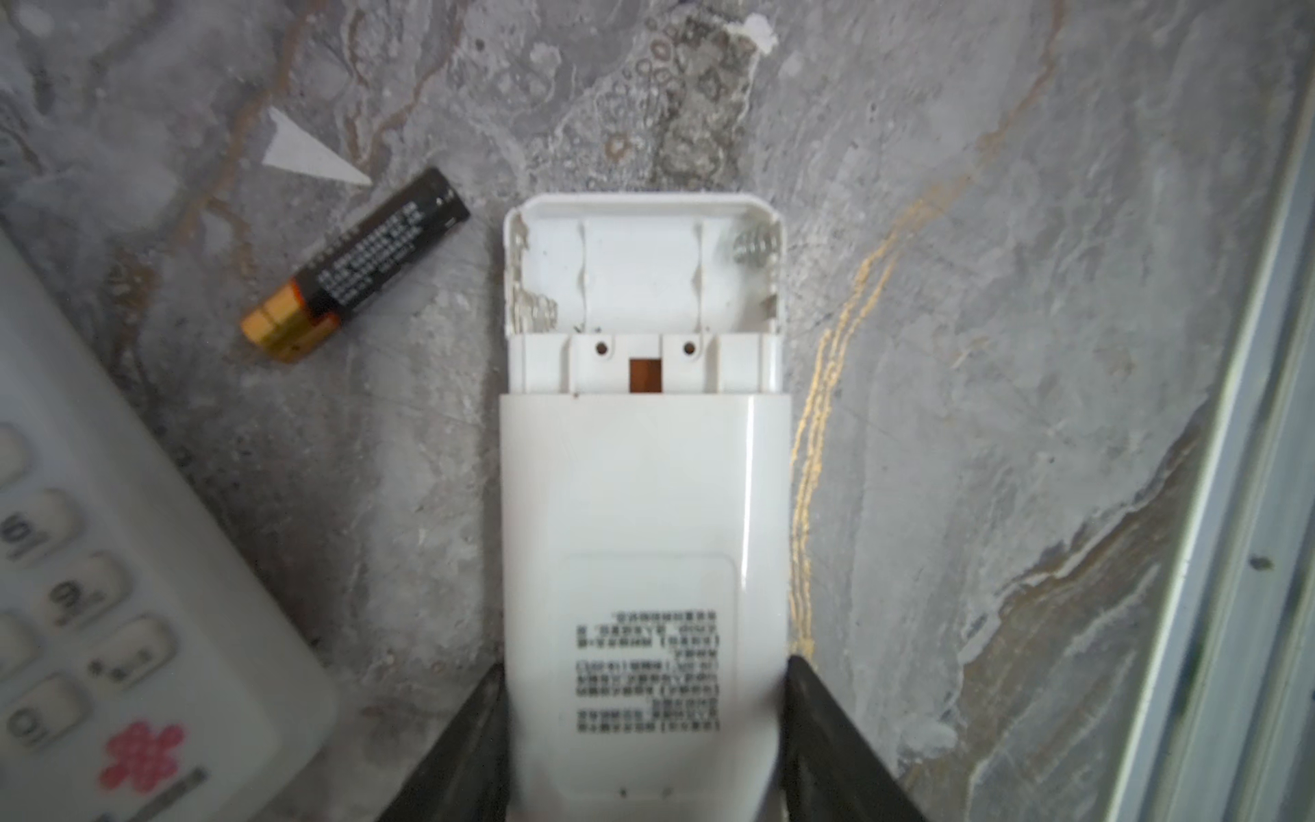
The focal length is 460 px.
In an unaltered print of this photo, which half, left or right, should you tell a friend to check for the white remote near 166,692? left
In standard image coordinates, where y grows downward, which of the battery near 335,283 or the white remote has the larger y value? the white remote
